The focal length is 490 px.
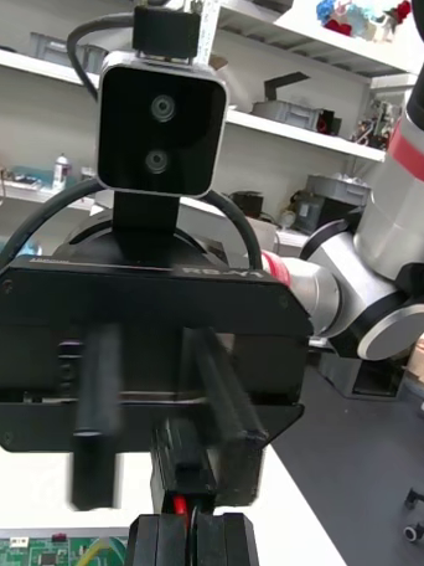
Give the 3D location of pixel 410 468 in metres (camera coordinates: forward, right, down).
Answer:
(2.222, 0.925, 0.864)

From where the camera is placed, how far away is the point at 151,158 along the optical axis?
0.18m

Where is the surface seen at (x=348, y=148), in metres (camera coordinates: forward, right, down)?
(2.855, 0.789, -0.775)

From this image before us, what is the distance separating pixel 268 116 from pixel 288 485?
2411mm

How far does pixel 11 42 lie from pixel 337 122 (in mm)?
1796

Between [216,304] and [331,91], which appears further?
[331,91]

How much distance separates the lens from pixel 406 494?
2.01m

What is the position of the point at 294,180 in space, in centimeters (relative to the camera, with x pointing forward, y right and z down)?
(324.4, 54.0, -67.0)

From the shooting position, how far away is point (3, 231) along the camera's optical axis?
8.490ft

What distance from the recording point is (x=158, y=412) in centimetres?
16.3

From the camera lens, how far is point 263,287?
0.547 feet

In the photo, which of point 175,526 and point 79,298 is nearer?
point 175,526

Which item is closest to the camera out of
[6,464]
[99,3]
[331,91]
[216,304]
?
[216,304]

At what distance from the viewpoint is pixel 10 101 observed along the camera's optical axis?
2.56m

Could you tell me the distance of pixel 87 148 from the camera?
2.72 meters

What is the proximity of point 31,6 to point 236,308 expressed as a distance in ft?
8.91

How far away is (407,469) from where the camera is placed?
2.20 metres

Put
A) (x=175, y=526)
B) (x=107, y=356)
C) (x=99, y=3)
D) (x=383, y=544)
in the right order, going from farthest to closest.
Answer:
1. (x=99, y=3)
2. (x=383, y=544)
3. (x=107, y=356)
4. (x=175, y=526)

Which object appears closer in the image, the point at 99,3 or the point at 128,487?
the point at 128,487

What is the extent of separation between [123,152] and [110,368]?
0.09 metres

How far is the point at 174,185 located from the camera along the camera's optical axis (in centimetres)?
18.5

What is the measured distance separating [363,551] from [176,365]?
1777 mm

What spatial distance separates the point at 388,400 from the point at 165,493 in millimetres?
3149
